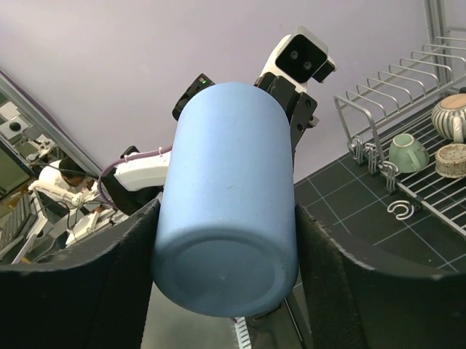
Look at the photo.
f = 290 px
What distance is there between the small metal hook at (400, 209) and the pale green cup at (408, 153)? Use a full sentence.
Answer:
The small metal hook at (400, 209) and the pale green cup at (408, 153) sit about 140 mm from each other.
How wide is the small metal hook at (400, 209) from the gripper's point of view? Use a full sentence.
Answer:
From the image, the width of the small metal hook at (400, 209) is estimated at 45 mm.
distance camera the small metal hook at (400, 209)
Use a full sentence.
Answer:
The estimated depth of the small metal hook at (400, 209) from the camera is 575 mm.
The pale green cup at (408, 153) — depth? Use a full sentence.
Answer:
Looking through the camera, the pale green cup at (408, 153) is about 629 mm away.
